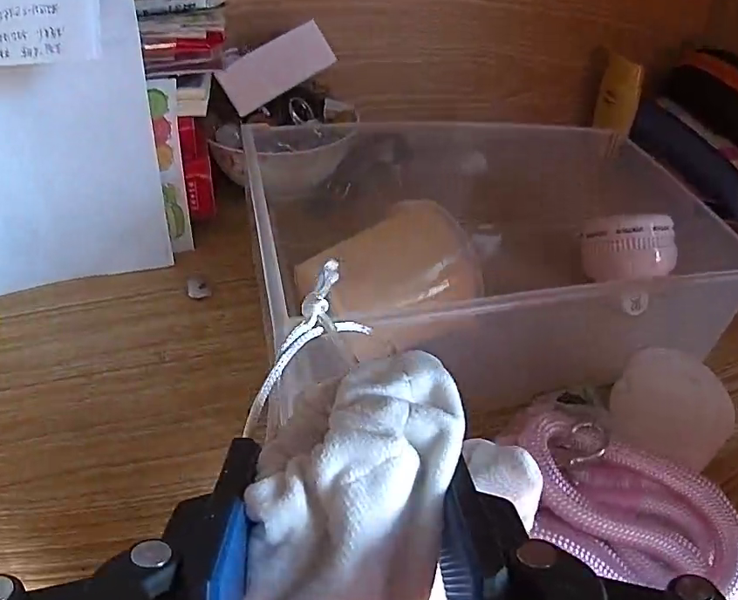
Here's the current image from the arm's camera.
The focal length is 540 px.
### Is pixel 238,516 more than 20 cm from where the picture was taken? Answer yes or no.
no

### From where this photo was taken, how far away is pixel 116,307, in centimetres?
27.8 cm

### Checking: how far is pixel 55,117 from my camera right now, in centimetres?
22.6 cm

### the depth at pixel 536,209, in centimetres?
36.9 cm

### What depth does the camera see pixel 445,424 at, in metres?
0.107 m

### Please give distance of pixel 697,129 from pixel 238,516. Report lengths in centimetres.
48.8 cm

